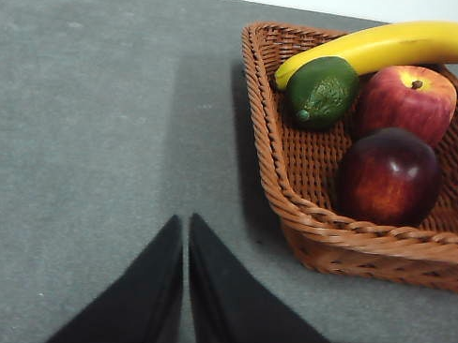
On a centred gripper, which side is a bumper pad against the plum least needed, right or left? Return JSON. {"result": "left"}
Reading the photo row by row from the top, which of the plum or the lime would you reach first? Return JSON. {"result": "the lime"}
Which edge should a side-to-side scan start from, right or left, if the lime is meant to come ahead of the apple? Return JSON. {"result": "left"}
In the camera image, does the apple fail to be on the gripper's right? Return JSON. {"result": "no"}
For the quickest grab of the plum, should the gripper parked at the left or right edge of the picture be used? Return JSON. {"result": "right"}
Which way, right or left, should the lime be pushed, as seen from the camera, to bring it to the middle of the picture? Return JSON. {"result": "left"}
